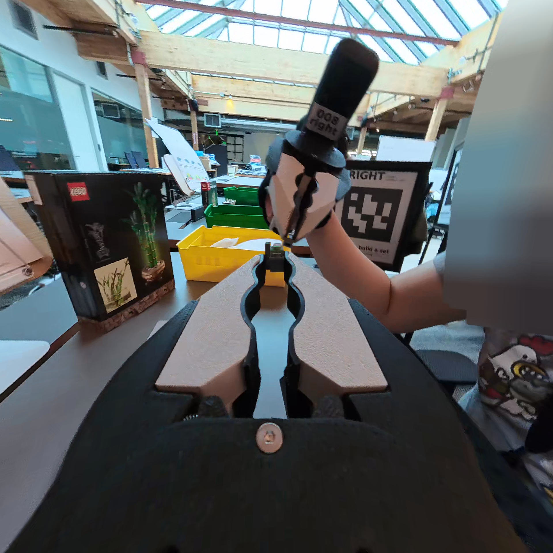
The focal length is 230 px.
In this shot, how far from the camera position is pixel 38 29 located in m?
4.10

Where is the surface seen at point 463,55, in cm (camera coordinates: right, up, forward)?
(381.1, 450.3, 472.0)

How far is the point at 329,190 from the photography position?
0.711 feet

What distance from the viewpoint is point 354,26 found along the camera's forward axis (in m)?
4.68

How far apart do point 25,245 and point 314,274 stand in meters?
0.43

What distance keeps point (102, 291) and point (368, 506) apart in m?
0.47

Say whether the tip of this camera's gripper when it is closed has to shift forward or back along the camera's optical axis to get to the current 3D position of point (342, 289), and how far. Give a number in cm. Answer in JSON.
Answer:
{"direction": "forward", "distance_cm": 23.9}

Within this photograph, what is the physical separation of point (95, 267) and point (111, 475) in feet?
1.40

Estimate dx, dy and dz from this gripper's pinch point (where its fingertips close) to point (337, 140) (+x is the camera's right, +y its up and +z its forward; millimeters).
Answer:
(71, 142, 115)

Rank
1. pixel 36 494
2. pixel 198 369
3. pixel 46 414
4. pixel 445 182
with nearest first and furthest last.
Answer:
pixel 198 369 < pixel 36 494 < pixel 46 414 < pixel 445 182

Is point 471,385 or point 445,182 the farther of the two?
point 445,182

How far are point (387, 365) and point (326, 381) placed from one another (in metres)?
0.02

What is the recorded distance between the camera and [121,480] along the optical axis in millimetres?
44

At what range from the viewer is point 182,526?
0.129 ft

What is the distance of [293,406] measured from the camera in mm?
305

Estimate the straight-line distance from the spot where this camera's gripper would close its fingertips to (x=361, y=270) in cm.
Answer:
26.8

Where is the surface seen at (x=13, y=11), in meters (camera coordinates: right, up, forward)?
(-4.186, 4.209, 3.688)

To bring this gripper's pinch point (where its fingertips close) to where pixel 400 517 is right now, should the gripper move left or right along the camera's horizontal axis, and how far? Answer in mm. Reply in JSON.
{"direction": "right", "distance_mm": 22}

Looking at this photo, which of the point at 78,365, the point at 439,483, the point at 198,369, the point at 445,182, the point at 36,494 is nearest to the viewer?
the point at 439,483

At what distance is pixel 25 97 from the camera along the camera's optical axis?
13.142 ft

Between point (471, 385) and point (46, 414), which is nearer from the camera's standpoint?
point (46, 414)

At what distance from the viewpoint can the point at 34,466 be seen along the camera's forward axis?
0.769ft

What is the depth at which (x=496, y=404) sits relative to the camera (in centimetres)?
30.8

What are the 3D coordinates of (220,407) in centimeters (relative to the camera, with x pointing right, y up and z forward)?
(-1.4, -3.3, 5.9)

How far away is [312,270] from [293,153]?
0.17 m

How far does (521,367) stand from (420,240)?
1093 mm

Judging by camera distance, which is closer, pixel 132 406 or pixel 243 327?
pixel 132 406
